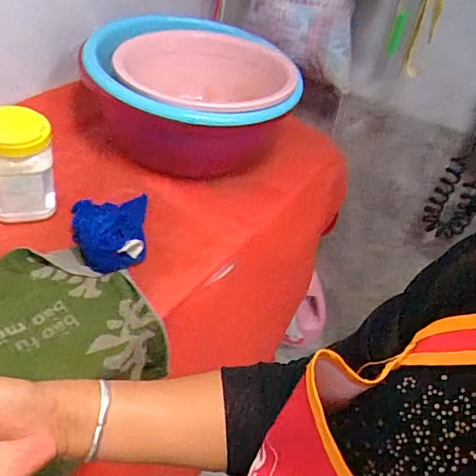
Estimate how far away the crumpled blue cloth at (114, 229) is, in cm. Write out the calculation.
Endpoints: (106, 202), (106, 274)
Physical span ≈ 10.6 cm
Apparent span = 274 − 202 = 72 px
Focal length ≈ 490 px
Distance = focal length × physical span / apparent span = 490 × 10.6 / 72 = 72.1 cm
